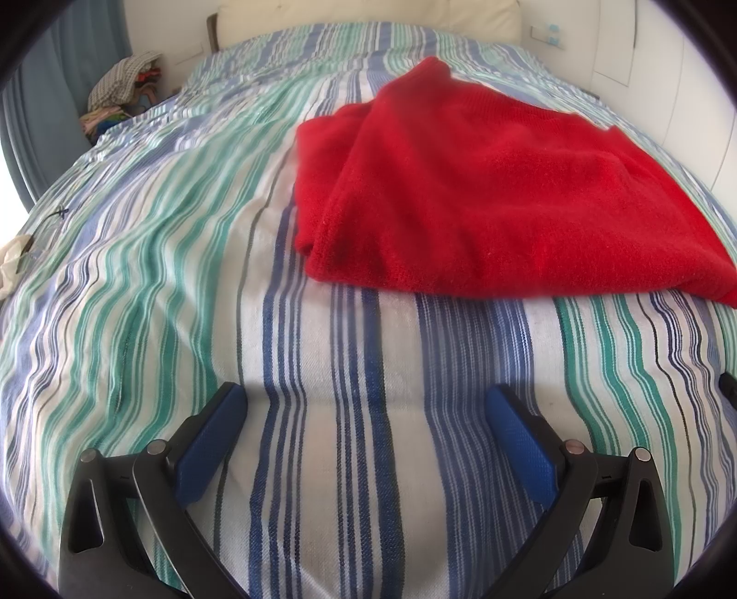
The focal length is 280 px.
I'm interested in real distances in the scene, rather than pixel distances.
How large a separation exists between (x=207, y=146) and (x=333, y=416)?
262 mm

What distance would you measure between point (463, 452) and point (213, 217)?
0.17 m

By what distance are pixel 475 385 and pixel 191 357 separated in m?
0.10

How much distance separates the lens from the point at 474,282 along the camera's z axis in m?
0.10

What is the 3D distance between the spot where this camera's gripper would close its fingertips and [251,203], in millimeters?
115

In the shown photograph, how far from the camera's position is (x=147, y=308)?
0.10 metres

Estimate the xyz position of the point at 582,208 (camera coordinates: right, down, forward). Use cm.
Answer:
(11.6, -5.2, 11.1)

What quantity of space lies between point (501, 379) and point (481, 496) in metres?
0.04

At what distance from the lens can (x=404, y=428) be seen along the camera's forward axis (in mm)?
80

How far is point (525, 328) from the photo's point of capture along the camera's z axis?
0.316 feet

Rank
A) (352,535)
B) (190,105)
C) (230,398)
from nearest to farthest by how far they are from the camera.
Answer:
(352,535) → (230,398) → (190,105)

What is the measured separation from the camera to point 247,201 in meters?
0.15

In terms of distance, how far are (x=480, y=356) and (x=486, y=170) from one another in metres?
0.10

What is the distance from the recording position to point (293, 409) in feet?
0.28

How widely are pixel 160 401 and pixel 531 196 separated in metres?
0.19

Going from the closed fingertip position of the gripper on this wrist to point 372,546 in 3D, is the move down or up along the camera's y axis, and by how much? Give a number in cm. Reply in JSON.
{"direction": "down", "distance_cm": 3.2}

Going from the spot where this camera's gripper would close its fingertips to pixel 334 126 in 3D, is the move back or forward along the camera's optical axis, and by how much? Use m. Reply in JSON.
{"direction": "forward", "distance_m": 0.026}

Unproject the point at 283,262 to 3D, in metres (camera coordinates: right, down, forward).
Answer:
(-0.034, -0.018, 0.118)

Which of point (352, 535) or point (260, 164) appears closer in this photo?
point (352, 535)

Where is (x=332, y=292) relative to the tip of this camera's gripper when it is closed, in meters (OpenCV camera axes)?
(-0.012, -0.040, -0.023)

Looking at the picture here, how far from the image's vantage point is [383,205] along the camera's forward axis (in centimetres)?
10.8

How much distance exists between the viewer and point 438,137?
0.493ft

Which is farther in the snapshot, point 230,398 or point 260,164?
point 260,164

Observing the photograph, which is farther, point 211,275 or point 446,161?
point 446,161

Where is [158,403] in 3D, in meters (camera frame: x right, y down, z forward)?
(-0.076, 0.036, 0.080)

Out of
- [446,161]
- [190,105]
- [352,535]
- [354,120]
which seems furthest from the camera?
[190,105]

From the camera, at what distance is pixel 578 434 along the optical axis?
71 mm
